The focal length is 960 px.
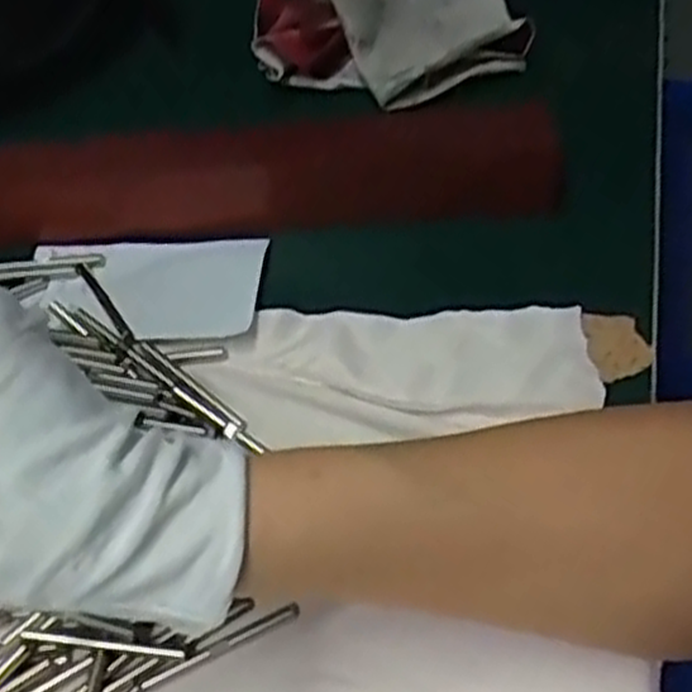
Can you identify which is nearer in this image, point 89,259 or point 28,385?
point 28,385

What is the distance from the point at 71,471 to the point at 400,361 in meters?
0.17

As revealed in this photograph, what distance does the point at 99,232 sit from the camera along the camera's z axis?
408 mm

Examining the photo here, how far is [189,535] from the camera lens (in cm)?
22.4

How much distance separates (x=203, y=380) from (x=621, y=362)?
6.04 inches

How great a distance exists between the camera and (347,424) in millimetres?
342

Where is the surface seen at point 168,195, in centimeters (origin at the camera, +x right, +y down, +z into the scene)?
(-7.5, -6.4, 40.2)

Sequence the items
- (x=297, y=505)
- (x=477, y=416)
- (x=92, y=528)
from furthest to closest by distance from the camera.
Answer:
1. (x=477, y=416)
2. (x=297, y=505)
3. (x=92, y=528)

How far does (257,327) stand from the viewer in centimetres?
37.2

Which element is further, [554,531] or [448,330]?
[448,330]

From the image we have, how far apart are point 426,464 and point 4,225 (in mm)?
249

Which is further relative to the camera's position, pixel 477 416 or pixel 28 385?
pixel 477 416

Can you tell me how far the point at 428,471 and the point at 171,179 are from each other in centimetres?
20.7

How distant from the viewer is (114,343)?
36.3 cm

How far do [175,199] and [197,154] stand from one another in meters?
0.02

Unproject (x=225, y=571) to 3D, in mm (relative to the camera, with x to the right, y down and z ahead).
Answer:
(-28, 53, 222)

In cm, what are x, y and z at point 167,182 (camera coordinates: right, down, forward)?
(-7.5, -6.9, 40.2)

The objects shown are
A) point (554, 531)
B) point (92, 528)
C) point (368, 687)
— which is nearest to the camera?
point (92, 528)

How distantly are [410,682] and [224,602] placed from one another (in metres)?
0.10

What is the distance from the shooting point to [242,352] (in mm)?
364

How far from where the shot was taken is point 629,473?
0.860 feet

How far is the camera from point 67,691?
0.979ft

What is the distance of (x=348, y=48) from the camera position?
444mm
